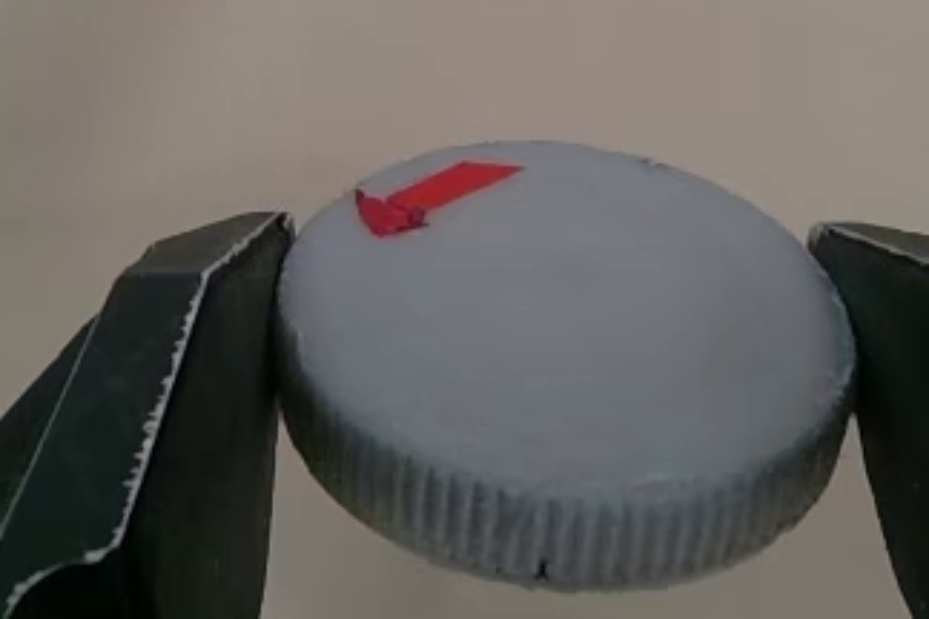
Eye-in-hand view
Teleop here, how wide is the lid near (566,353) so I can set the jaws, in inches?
1.7 inches

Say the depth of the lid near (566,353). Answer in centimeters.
8.5 centimeters

